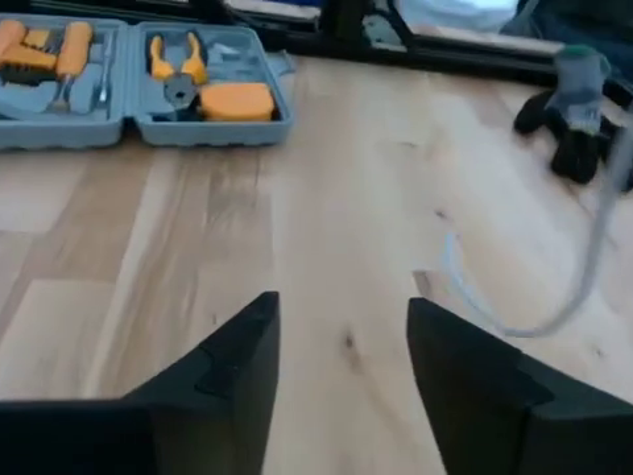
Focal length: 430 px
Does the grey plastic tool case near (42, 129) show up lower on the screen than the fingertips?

No.

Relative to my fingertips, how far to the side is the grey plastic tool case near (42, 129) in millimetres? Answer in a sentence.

The left/right gap between the gripper fingers and the grey plastic tool case near (42, 129) measures 189 mm left.

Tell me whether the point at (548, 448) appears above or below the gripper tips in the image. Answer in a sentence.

In the image, the point at (548, 448) is below the gripper tips.

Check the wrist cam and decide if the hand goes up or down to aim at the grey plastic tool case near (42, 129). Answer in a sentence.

To aim directly at the grey plastic tool case near (42, 129), the end effector must shift, in its own camera frame, up.

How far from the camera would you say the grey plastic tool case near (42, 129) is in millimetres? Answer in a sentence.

The estimated depth of the grey plastic tool case near (42, 129) from the camera is 286 mm.

